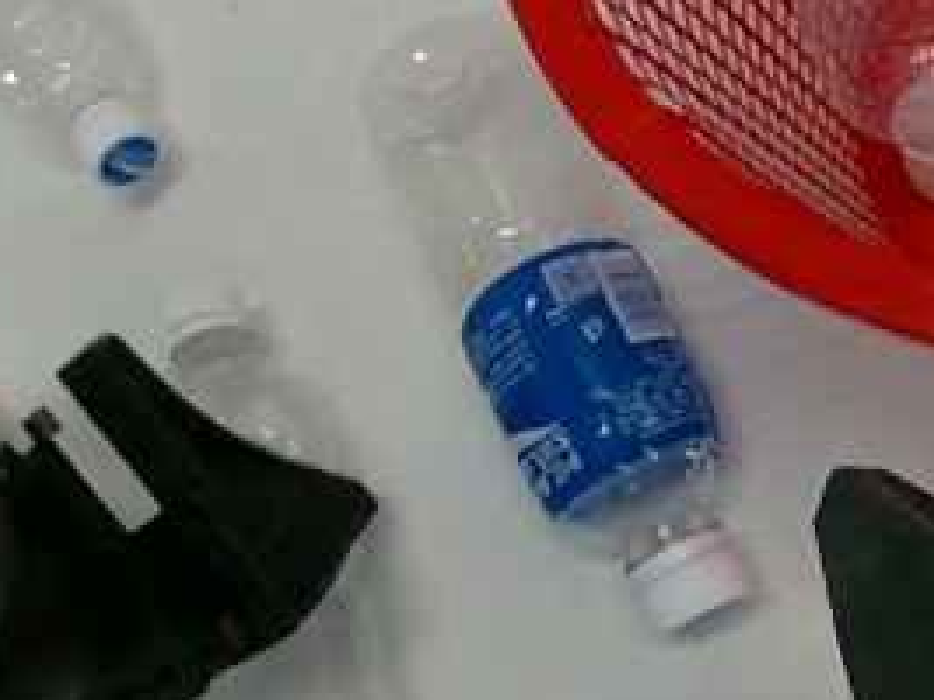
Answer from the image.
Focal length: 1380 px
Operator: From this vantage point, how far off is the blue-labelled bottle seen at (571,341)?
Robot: 40 centimeters.
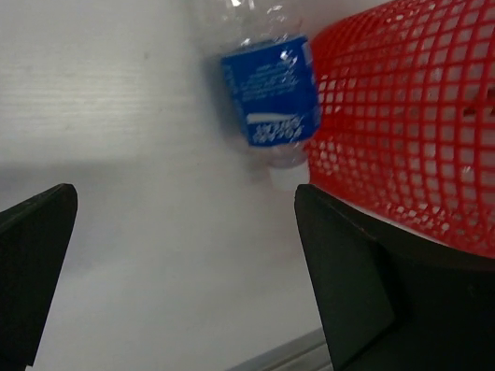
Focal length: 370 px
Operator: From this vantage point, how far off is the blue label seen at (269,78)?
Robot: 24 centimeters.
